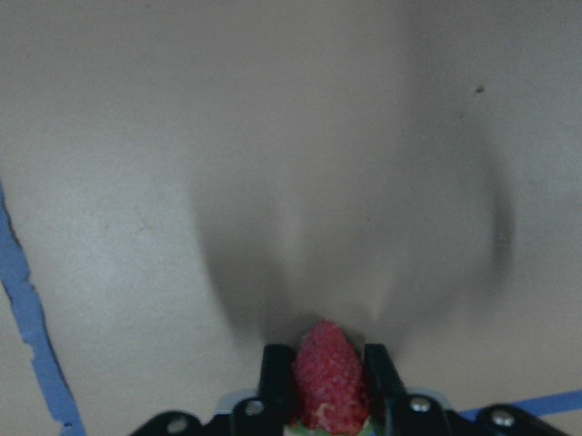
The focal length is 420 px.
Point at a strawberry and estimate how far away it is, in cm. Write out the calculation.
Location: (328, 371)
Edges: (296, 383), (363, 375)
Size in pixels = √((363 - 296)² + (383 - 375)²) = 67 px
True size ≈ 2.2 cm
Distance = focal length × true size / size in pixels = 420 × 2.2 / 67 = 13.8 cm
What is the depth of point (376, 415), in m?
0.131
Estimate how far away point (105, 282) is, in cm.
13.8
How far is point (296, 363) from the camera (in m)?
0.142
